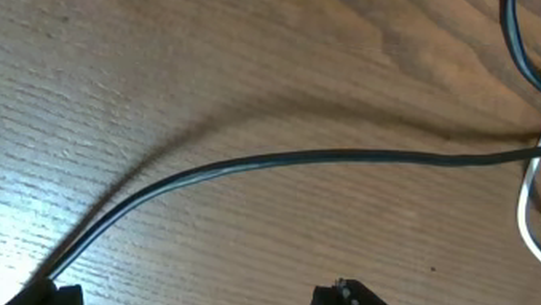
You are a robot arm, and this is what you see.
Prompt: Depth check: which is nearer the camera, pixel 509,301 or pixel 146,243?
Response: Pixel 146,243.

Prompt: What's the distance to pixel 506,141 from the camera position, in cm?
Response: 24 centimetres.

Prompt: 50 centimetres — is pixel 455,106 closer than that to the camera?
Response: Yes.

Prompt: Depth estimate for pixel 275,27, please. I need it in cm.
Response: 19 centimetres.

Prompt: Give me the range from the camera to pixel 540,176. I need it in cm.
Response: 25 centimetres.

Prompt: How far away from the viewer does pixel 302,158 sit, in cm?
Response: 21 centimetres.

